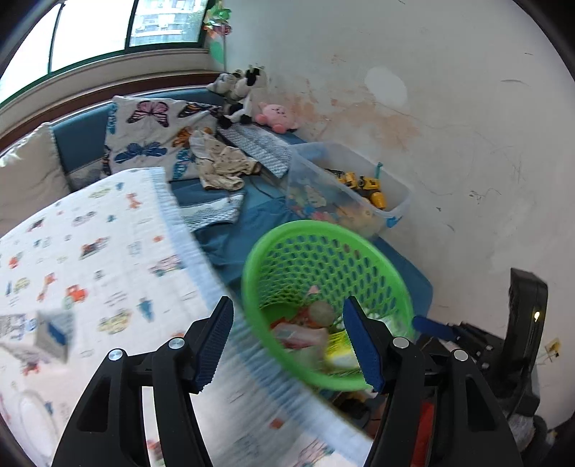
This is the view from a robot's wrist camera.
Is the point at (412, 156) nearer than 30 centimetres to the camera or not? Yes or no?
No
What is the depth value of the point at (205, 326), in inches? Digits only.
3.5
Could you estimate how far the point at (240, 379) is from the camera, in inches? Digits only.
7.6
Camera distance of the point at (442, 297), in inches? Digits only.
30.7
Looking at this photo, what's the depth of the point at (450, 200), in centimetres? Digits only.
64.1
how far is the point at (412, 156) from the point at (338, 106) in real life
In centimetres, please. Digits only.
38.9
